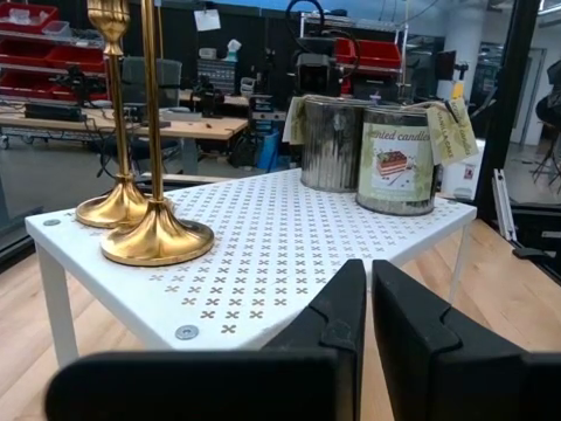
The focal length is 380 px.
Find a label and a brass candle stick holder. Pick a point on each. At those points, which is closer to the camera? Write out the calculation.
Label: at (397, 153), depth ≈ 32.2 cm
Brass candle stick holder: at (164, 241), depth ≈ 22.4 cm
Comparison: 22.4 < 32.2
Answer: brass candle stick holder
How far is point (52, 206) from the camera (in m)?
2.88
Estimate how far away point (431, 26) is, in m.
4.42
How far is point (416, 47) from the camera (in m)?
4.47
